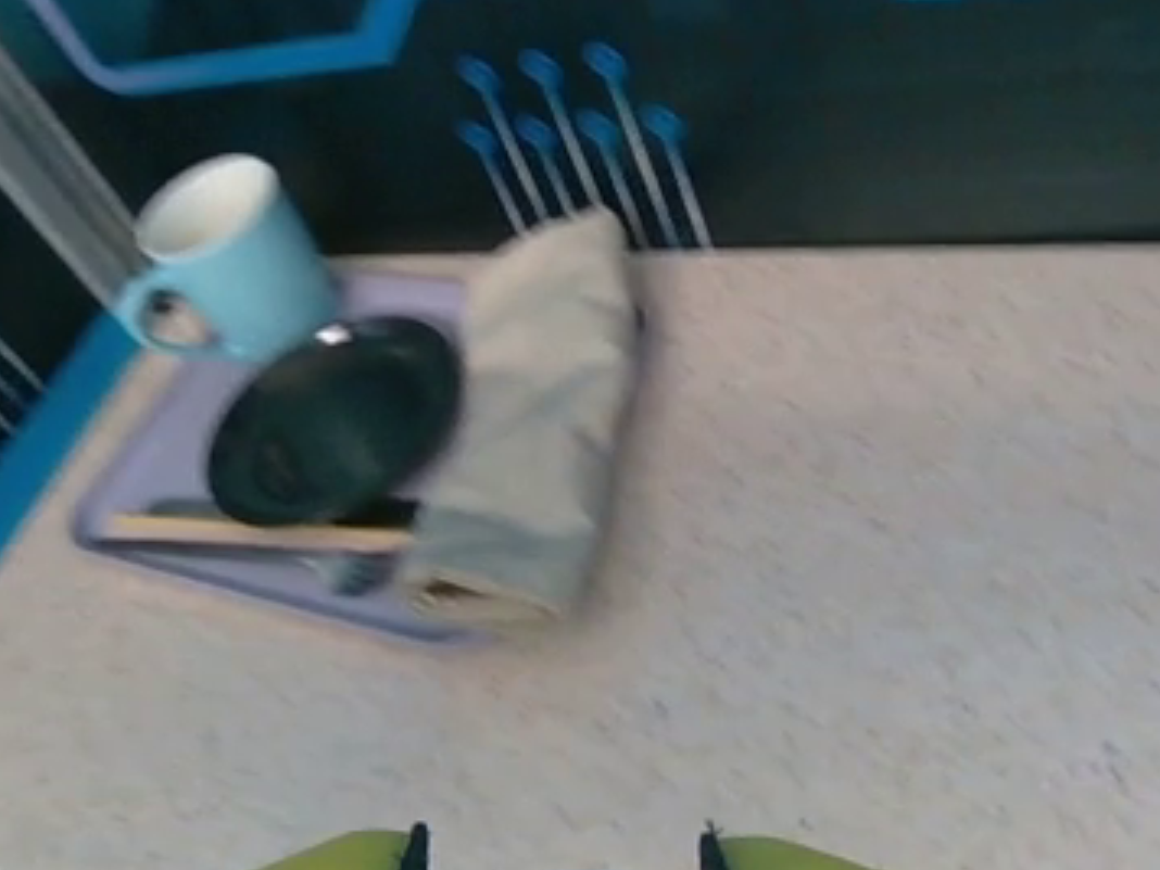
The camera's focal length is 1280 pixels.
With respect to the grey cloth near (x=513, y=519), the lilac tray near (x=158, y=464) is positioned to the left in the frame.
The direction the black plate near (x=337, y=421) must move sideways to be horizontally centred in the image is right.
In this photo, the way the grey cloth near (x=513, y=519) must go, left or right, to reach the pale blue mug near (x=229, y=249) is left.
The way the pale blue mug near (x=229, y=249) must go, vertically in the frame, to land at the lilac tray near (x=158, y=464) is down.
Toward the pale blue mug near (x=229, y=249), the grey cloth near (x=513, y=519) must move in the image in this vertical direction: up.
